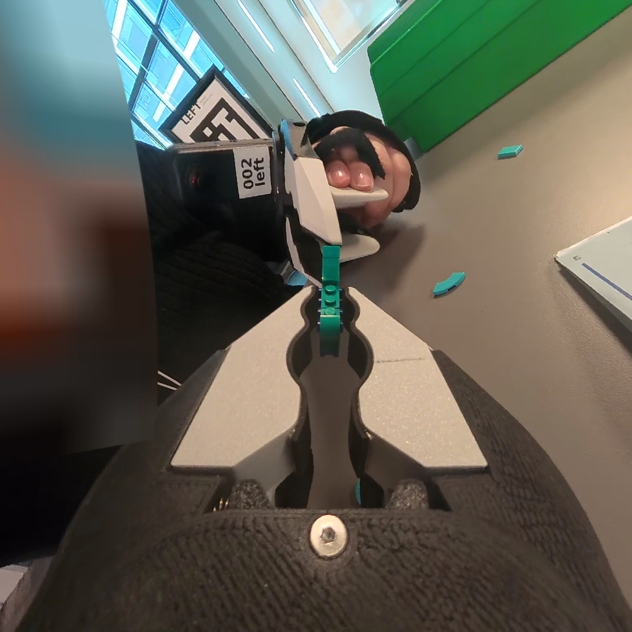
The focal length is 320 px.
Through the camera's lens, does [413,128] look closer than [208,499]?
No

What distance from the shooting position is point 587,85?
8.87 inches

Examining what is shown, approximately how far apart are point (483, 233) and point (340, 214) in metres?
0.102

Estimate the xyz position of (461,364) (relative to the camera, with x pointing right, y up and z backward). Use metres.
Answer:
(0.075, -0.025, -0.158)

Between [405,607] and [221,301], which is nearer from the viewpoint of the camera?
[405,607]

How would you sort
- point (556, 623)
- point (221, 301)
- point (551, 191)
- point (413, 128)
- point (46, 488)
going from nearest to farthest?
point (556, 623)
point (551, 191)
point (46, 488)
point (221, 301)
point (413, 128)

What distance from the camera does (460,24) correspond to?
261 mm

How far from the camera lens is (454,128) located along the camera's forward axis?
1.069 feet

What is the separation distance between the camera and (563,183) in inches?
7.25

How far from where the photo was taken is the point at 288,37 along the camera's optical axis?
2.711 meters

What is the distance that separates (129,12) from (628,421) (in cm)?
453.1

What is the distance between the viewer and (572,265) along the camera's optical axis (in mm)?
142

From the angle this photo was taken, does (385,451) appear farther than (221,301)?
No

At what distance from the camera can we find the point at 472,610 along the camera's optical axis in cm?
4.1

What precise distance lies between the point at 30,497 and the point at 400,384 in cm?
26.1

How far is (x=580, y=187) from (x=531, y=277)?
67mm

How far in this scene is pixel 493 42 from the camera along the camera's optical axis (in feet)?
0.885

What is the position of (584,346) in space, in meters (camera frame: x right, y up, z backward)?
(0.111, -0.013, -0.124)

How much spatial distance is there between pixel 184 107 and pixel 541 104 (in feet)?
3.159

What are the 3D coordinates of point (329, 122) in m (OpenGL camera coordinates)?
(0.011, 0.139, -0.227)

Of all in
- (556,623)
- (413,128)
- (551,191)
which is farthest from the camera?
(413,128)

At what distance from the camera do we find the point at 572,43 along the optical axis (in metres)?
0.268

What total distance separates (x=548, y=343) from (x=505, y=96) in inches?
11.60
